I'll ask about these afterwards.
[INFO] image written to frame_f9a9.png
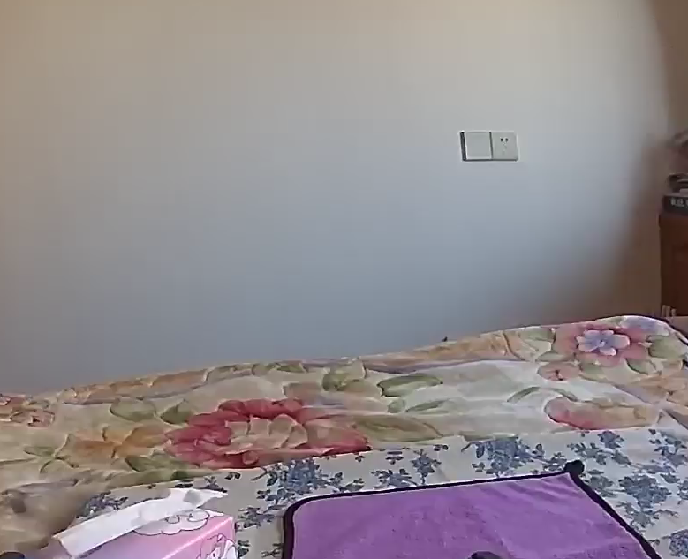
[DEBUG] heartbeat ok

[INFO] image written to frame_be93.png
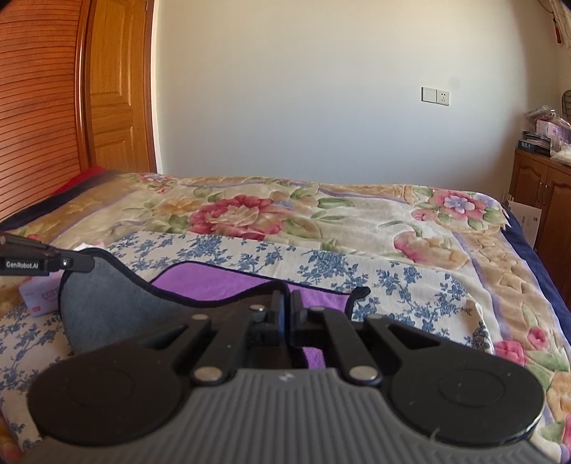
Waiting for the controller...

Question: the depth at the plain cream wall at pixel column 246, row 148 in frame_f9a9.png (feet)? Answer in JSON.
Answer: {"estimate_ft": 5.8}

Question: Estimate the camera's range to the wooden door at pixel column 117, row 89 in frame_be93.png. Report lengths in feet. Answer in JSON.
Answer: {"estimate_ft": 4.3}

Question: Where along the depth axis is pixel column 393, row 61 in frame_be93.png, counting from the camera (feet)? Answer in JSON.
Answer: {"estimate_ft": 3.8}

